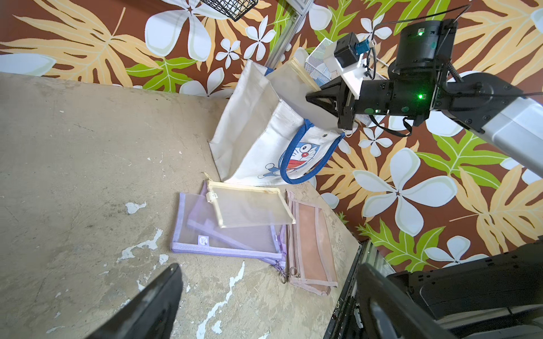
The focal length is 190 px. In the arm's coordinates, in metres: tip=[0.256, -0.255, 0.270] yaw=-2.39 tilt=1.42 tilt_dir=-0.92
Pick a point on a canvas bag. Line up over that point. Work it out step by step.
Canvas bag: pixel (255, 117)
Going straight down, the gripper lands: below the image
Offset right in the image ~ 0.012 m
Offset up in the image ~ 0.346 m
Image right, in the arm's axes = (cos(yaw), sin(yaw)) = (cos(-2.39), sin(-2.39)) = (-0.731, -0.683)
Image up, in the arm's axes = (-sin(yaw), cos(yaw)) = (0.683, -0.731)
Move = offset right * image right + offset up * image up = 0.012 * (-0.731, -0.683) + 0.346 * (0.683, -0.731) = (0.228, -0.261) m
Target = tip + move = (0.256, -0.255) + (0.228, -0.261) = (0.484, -0.516) m
Length of the move = sqrt(0.228**2 + (-0.261)**2) = 0.347 m
Lined up before moving (within 0.02 m)? 0.347 >= 0.02, so no
